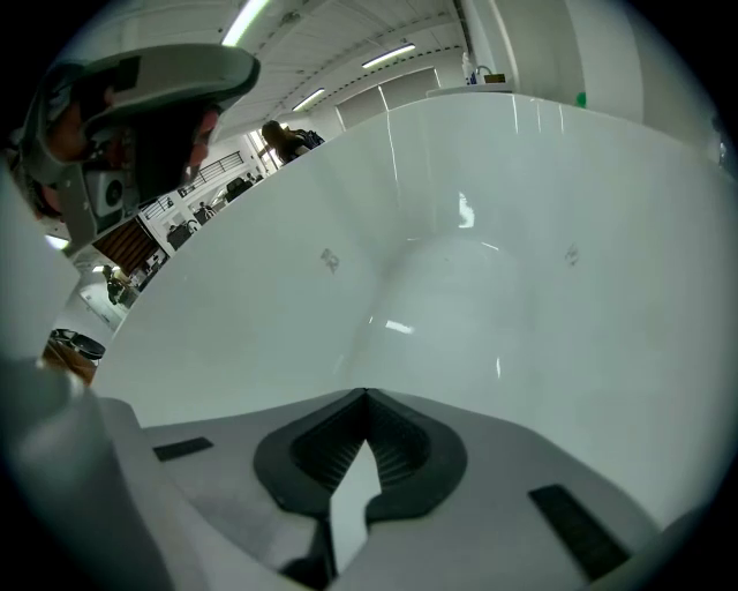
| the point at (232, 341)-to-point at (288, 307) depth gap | 87 millimetres. |
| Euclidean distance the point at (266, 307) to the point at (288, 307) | 47 millimetres. |
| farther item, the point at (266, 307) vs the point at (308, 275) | The point at (308, 275). |
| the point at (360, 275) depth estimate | 512 millimetres. |
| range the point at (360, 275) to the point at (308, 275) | 171 millimetres. |
